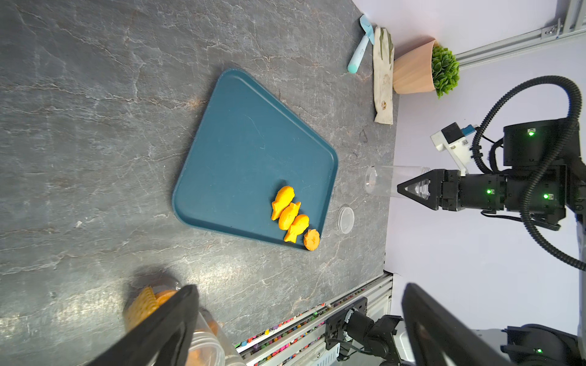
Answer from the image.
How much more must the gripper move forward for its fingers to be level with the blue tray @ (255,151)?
The blue tray @ (255,151) is 25.5 cm ahead.
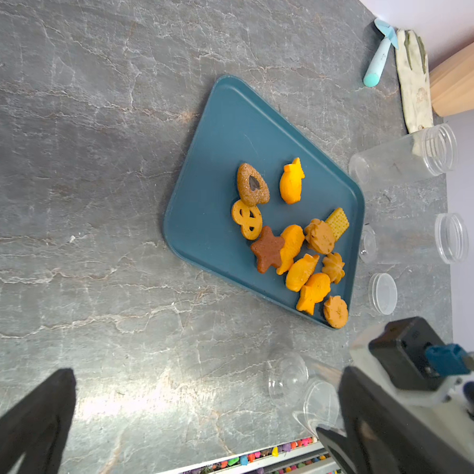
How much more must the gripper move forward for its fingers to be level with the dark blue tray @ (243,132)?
The dark blue tray @ (243,132) is 28.5 cm ahead.
